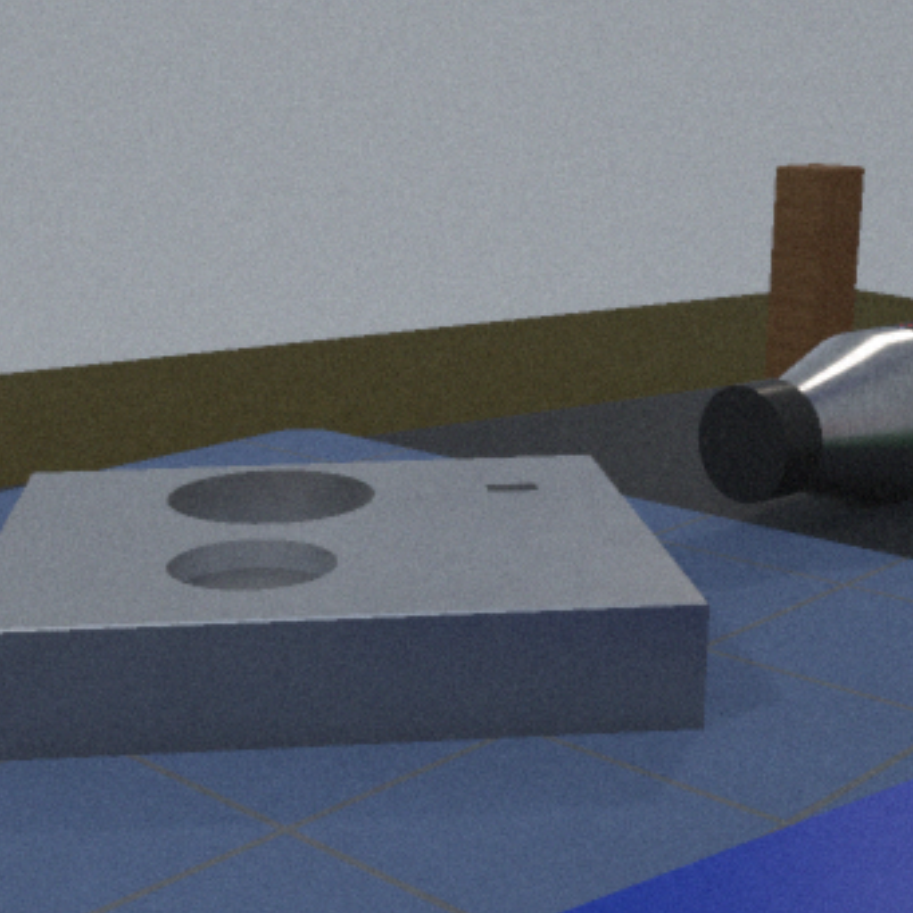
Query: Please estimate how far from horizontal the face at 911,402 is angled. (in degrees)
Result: 67°
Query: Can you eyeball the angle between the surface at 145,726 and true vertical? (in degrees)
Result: 0°
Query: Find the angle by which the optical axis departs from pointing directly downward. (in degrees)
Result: 76°
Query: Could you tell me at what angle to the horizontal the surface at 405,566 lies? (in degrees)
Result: 0°
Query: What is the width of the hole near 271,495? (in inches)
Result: 2in
